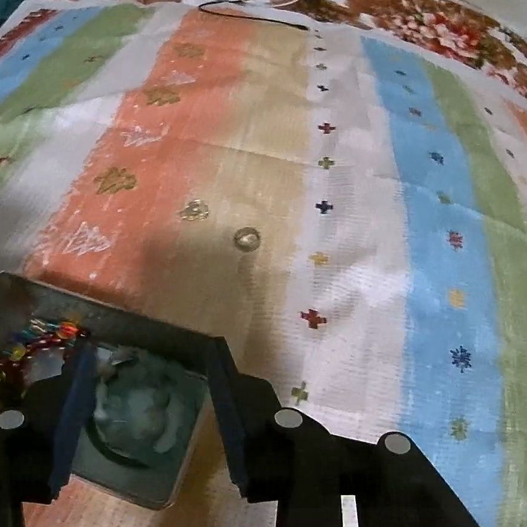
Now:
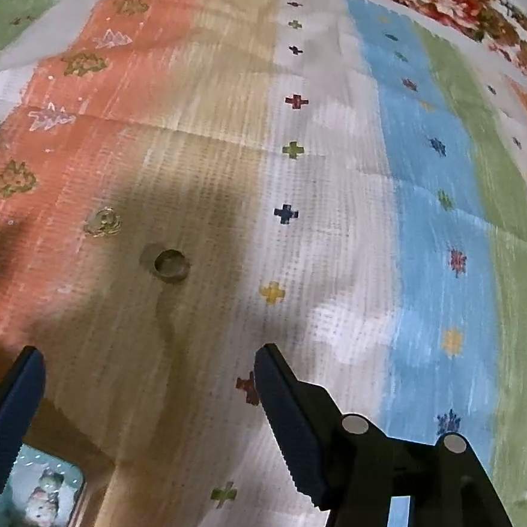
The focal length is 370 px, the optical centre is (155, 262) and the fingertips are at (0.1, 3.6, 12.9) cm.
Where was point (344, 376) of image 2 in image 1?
[373, 315]
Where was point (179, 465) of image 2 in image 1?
[266, 371]
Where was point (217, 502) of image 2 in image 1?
[296, 398]
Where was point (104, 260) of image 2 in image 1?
[197, 237]
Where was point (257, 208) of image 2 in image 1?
[303, 203]
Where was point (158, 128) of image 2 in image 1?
[226, 147]
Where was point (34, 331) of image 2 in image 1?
[148, 284]
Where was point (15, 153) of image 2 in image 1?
[115, 161]
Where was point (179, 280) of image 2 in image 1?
[254, 249]
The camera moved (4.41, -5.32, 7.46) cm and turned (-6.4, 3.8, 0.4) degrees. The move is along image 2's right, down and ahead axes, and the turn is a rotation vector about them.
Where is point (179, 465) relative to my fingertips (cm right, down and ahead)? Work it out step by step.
Same point in image 1: (266, 371)
Lens distortion: too large to triangulate
Depth by eye ≈ 16.4 cm
Right of the camera ≈ 1.2 cm
Down from the camera ≈ 10.1 cm
From the fingertips = (right, down, depth) - fingertips = (1.2, 10.1, 16.4) - (0.1, 3.6, 12.9) = (1.1, 6.5, 3.5) cm
Between the fingers? no
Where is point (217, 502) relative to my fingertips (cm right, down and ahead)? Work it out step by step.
Same point in image 1: (296, 398)
Lens distortion: too large to triangulate
Depth by eye ≈ 15.2 cm
Right of the camera ≈ 3.0 cm
Down from the camera ≈ 11.7 cm
From the fingertips = (right, down, depth) - fingertips = (3.0, 11.7, 15.2) - (0.1, 3.6, 12.9) = (2.9, 8.1, 2.3) cm
Between the fingers? no
